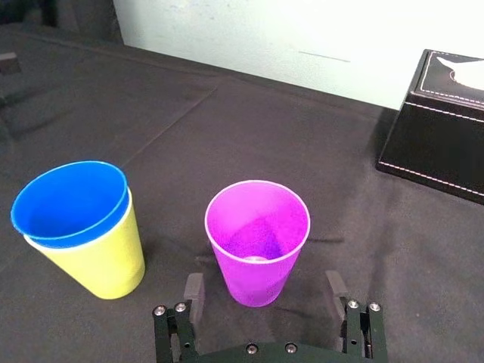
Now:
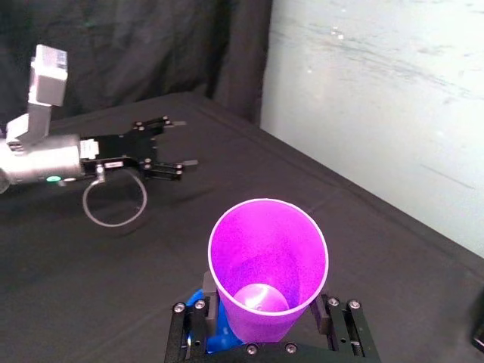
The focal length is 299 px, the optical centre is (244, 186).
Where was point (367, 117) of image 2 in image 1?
[238, 14]
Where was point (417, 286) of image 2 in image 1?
[320, 139]
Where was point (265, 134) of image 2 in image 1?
[130, 48]
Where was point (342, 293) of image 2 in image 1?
[248, 165]
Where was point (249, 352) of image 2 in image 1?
on the gripper
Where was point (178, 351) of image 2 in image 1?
on the gripper
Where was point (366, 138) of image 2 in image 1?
[243, 40]
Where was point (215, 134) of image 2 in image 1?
[63, 59]
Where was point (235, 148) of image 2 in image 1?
[93, 67]
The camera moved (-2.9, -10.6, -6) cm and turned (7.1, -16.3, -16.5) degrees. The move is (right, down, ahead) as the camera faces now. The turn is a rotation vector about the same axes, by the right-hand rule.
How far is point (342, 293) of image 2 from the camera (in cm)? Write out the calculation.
Match in image 1: (248, 165)
Lens distortion: small
Without the rotation = (248, 165) rotated by (-7.1, 16.3, 16.5) degrees = (335, 216)
Shift in y = 216 - 293 = -77 px
Pixels from centre = 216 - 186 = 30 px
Depth = (focal length * move down - pixels from centre * move ahead) / shift = (299 * (-10.6) - 30 * (-6)) / (-77) = (-3169.4 - (-180)) / (-77) = -2989.4 / (-77) = 38.8 cm
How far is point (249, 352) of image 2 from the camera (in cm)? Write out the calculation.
Match in image 1: it moves with the camera, so can't triangulate
Estimated depth: about 11.8 cm
